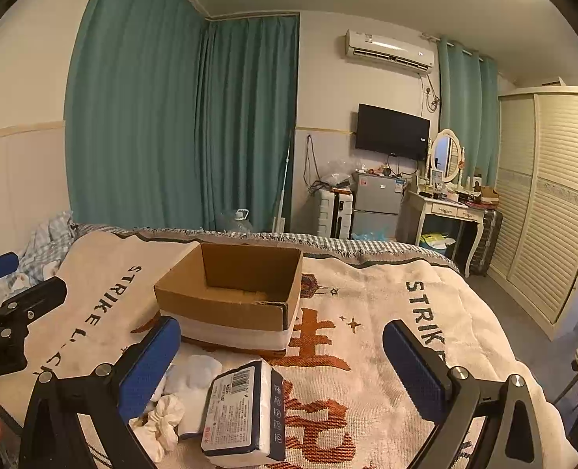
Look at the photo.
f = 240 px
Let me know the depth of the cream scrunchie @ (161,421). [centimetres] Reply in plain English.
About 18.8 cm.
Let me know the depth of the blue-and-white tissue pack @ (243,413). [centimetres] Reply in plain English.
About 18.6 cm.
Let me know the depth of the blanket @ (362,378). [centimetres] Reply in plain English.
About 32.0 cm.
